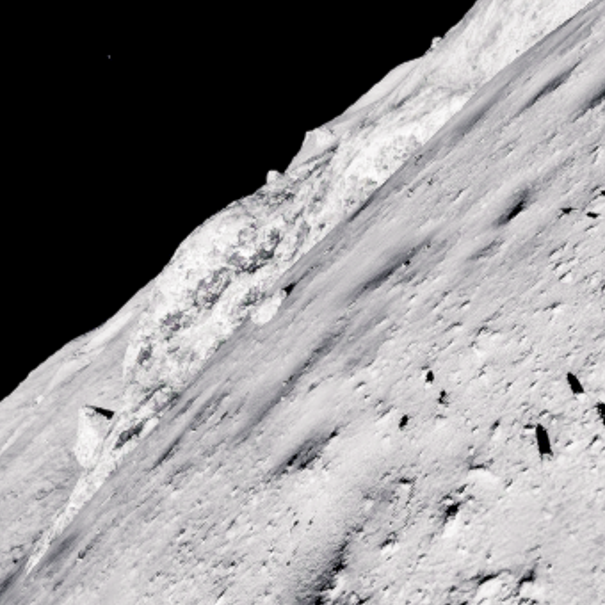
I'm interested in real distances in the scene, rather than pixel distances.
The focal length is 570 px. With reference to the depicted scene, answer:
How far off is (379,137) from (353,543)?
6989mm

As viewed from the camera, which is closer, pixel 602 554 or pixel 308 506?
pixel 602 554

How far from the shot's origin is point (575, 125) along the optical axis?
4.37 m

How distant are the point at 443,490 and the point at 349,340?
2093 millimetres

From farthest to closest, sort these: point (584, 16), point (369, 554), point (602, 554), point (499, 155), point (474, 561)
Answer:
point (584, 16) → point (499, 155) → point (369, 554) → point (474, 561) → point (602, 554)

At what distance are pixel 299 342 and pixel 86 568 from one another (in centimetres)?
323

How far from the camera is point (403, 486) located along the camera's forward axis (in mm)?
3070

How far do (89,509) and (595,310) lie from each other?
7.35 m

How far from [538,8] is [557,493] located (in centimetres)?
709

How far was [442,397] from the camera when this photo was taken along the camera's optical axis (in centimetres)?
328

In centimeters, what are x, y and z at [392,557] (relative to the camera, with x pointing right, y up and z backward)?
(43, -121, -282)

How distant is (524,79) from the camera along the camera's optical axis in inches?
243

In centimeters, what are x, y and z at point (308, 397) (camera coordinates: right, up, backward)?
(5, -75, -466)

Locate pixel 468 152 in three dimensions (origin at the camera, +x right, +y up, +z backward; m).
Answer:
(1.76, 1.60, -5.87)

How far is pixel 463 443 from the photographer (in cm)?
293

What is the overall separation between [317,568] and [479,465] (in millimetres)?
1085

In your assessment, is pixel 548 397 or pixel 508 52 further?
pixel 508 52

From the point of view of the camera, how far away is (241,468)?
4.70 metres

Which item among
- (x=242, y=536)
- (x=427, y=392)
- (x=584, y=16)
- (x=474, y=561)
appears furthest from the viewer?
(x=584, y=16)

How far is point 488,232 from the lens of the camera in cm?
425

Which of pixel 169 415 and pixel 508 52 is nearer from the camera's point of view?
pixel 508 52

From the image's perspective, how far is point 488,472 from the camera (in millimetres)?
2696

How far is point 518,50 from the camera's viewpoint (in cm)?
707
